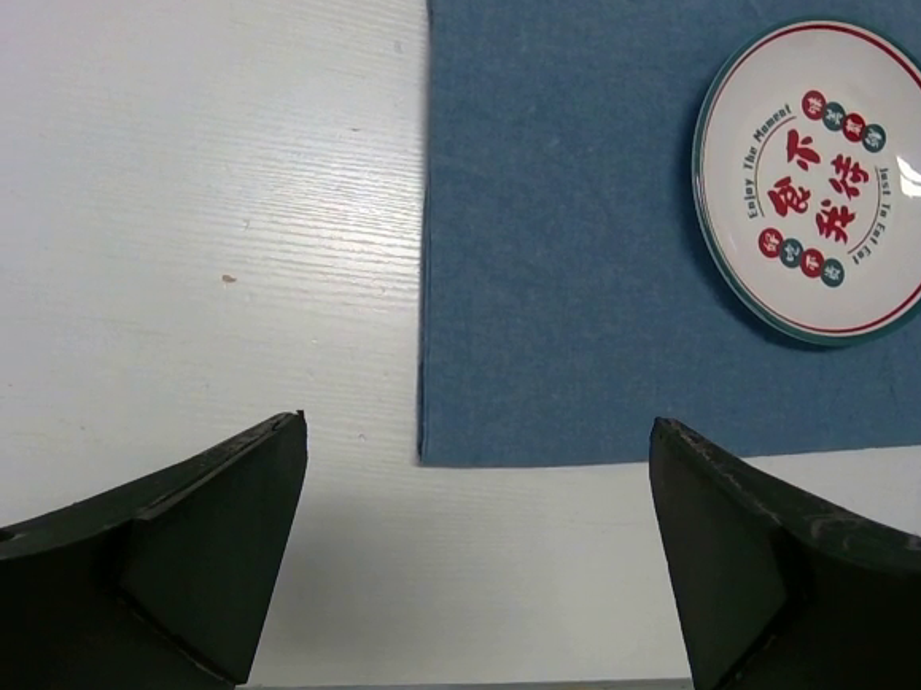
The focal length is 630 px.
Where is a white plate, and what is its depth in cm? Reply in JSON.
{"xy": [829, 178], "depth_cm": 39.4}
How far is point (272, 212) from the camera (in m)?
0.317
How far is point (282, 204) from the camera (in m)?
0.318
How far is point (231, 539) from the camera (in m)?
0.110
